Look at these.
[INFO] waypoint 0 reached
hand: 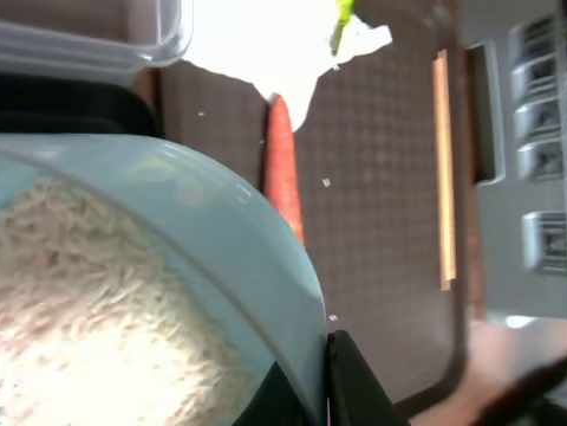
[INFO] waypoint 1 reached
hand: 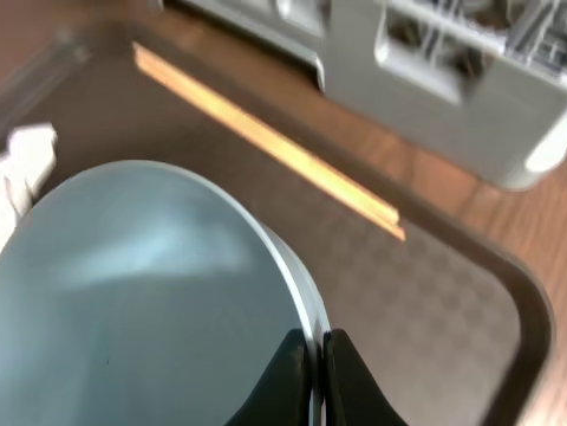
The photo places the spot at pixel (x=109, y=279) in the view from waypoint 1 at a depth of 0.15 m.
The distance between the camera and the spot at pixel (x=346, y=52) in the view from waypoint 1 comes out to 0.24 m.
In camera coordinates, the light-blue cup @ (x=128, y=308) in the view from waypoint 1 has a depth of 0.15 m.
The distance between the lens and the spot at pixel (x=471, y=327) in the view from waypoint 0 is 0.42 m.
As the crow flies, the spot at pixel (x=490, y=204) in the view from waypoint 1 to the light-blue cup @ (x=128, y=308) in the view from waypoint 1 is 0.24 m.
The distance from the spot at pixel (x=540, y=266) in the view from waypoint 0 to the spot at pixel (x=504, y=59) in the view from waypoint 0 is 0.21 m.
